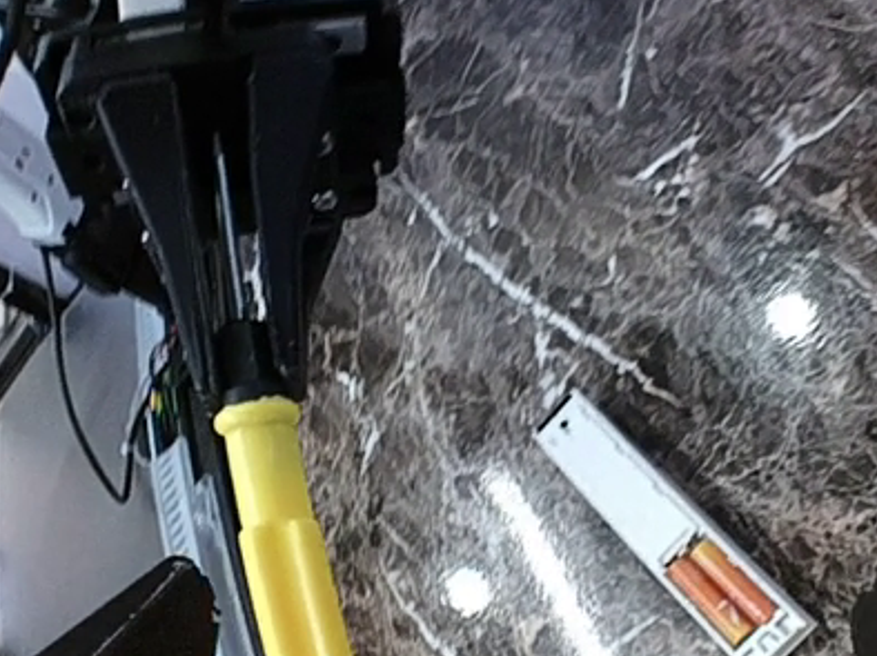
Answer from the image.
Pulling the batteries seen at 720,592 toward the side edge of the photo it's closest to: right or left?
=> right
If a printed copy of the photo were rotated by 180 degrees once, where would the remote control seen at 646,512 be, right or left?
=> left
